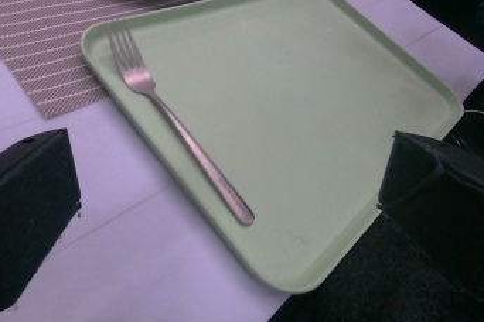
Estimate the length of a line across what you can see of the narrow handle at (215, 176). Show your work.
Actual span ≈ 12.8 cm
Opposite edges: (153, 93), (251, 223)
Span in pixels = √((251 − 153)² + (223 − 93)²) = 163 px
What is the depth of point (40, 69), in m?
0.23
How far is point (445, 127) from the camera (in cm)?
35.2
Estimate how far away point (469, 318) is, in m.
0.22
